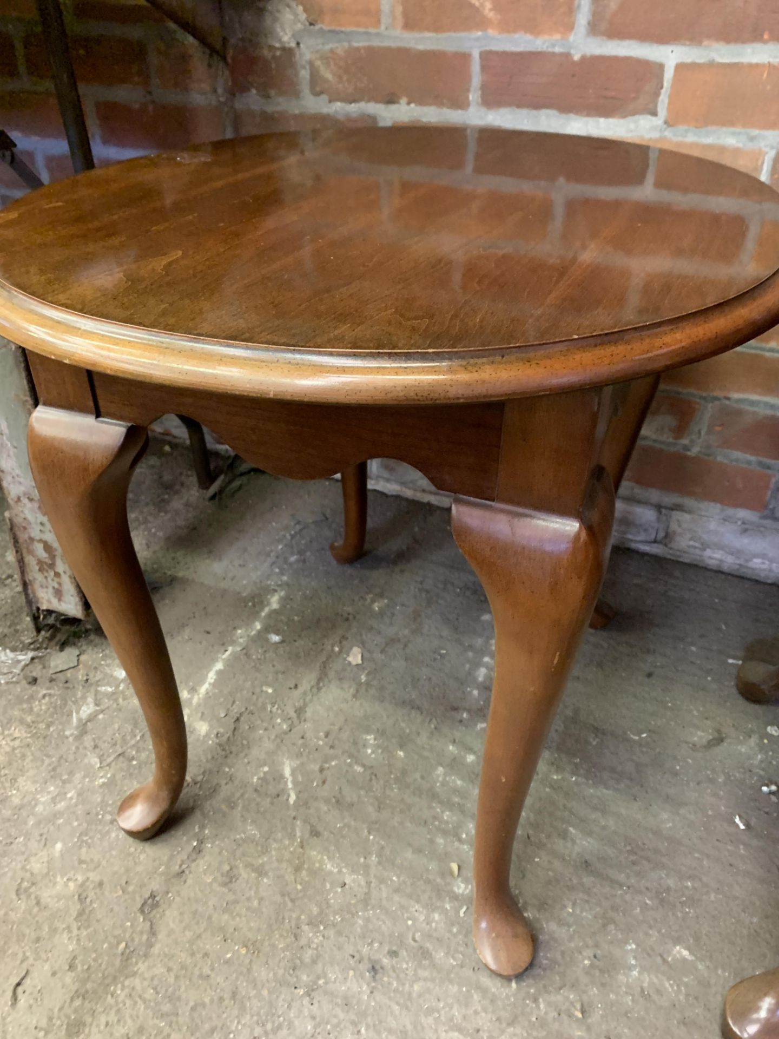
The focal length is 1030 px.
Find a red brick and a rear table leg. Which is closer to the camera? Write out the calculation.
Red brick: at (570, 82), depth ≈ 120.5 cm
Rear table leg: at (353, 514), depth ≈ 138.0 cm
Comparison: 120.5 < 138.0
Answer: red brick
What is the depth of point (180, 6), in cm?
126.9
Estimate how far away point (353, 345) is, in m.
0.721
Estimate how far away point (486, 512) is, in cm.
79.1
